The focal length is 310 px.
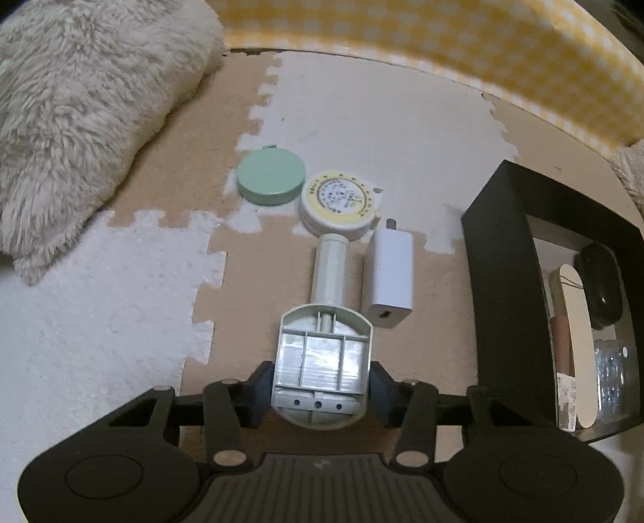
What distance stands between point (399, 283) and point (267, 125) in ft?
0.62

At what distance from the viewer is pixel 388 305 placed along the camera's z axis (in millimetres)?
151

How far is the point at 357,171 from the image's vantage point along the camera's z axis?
9.41 inches

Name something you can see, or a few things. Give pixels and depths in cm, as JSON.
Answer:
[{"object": "foam mat", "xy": [114, 326], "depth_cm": 16.0}, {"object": "green round lid", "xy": [270, 182], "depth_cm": 20.8}, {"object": "white charger", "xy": [388, 280], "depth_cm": 15.7}]

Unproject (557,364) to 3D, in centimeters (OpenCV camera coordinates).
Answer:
(16.5, 6.6, 16.0)

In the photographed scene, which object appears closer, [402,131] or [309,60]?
[402,131]

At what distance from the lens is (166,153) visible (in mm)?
232

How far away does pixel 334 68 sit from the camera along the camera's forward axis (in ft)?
1.07

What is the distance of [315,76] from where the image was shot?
311 millimetres

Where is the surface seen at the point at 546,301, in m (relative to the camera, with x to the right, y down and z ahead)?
(0.111, 0.016, 0.122)

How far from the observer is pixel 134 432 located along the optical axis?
0.06 metres

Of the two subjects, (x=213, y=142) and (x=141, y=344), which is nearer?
(x=141, y=344)

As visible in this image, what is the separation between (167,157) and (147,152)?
2.5 centimetres

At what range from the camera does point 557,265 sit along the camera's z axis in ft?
0.72

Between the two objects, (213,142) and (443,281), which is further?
(213,142)

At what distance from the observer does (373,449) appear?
0.15 metres

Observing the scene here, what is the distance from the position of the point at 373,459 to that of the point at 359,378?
0.08 metres

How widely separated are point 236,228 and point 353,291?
8.8 centimetres
